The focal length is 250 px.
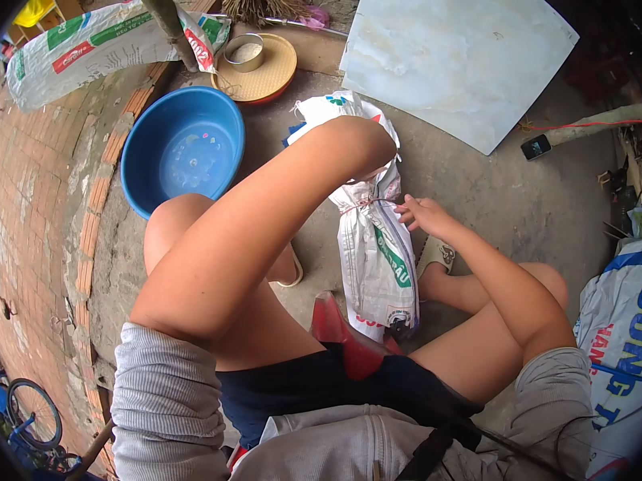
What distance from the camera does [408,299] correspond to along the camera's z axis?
475 millimetres

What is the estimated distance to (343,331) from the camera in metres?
0.459

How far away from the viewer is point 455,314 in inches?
29.03

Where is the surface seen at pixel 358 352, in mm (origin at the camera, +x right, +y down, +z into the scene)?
(70, 210, 426)

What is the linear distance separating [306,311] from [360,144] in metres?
0.632

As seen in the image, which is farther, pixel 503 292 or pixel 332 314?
pixel 332 314

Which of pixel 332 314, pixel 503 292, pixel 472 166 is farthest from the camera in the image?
pixel 472 166

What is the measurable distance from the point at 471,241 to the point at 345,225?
0.929 feet

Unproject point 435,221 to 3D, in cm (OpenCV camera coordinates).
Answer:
(18.8, -3.1, 37.7)

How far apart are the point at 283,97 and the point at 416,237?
2.070 feet

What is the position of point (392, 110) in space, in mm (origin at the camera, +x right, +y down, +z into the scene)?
(236, -430, 716)

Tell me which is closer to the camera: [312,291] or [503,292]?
[503,292]

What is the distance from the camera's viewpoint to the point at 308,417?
0.825 ft

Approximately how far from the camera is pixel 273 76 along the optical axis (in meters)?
0.603

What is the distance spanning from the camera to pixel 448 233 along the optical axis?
36.0 cm

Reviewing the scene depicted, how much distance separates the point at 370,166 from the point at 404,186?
586mm

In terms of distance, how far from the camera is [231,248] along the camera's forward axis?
0.170 m

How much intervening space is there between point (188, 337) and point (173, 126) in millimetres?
747

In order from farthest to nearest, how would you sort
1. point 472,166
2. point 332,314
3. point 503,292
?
point 472,166 → point 332,314 → point 503,292

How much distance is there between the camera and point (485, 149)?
708 millimetres

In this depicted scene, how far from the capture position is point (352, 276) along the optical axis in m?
0.577

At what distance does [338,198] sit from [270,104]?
1.439 feet
